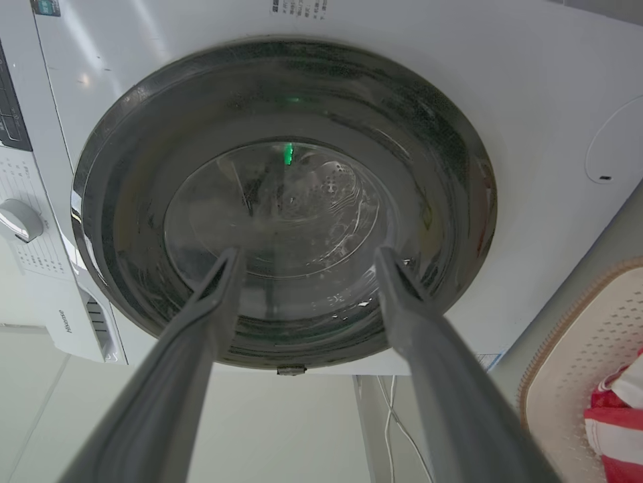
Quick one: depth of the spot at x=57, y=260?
0.451 m or so.

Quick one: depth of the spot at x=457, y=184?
0.360 m or so.

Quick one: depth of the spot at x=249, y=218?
0.443 m or so.

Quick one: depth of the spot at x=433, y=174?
0.348 m or so.

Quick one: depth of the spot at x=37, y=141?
0.348 m or so.

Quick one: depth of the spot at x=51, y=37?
0.287 m or so.

